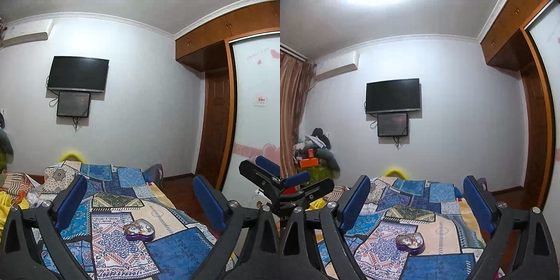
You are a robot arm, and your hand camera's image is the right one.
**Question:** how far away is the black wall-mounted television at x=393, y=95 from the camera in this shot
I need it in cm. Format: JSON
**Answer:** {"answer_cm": 163.8}

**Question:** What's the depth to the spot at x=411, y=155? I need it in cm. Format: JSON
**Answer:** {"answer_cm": 174.2}

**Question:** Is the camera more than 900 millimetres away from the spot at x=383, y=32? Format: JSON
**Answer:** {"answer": true}

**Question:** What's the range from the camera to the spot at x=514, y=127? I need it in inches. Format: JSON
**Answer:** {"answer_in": 67.0}

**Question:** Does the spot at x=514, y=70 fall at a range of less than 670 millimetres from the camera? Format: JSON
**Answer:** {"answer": false}

